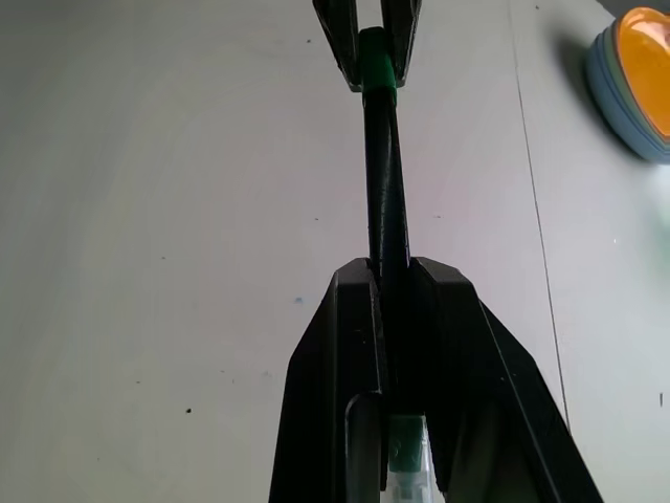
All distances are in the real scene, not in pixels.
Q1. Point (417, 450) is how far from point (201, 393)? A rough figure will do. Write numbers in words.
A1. twelve centimetres

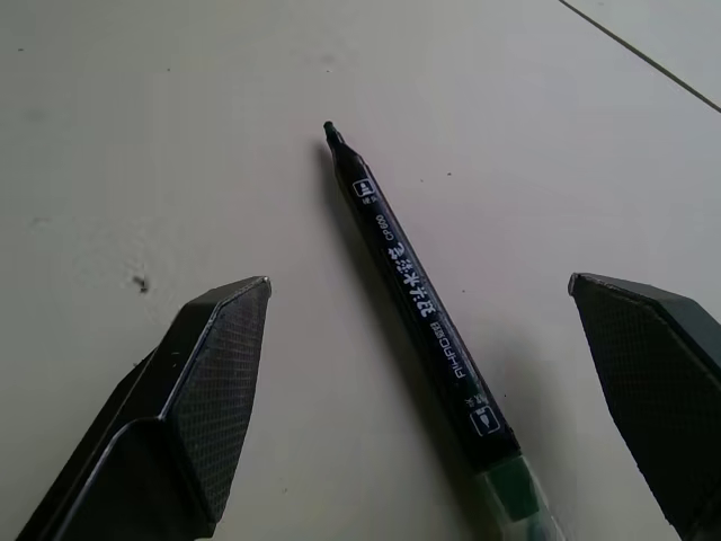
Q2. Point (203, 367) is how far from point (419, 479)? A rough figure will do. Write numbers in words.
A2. six centimetres

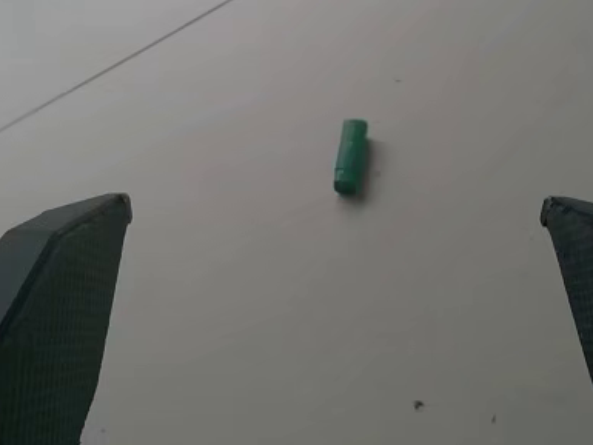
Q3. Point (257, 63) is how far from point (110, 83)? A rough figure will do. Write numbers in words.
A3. seven centimetres

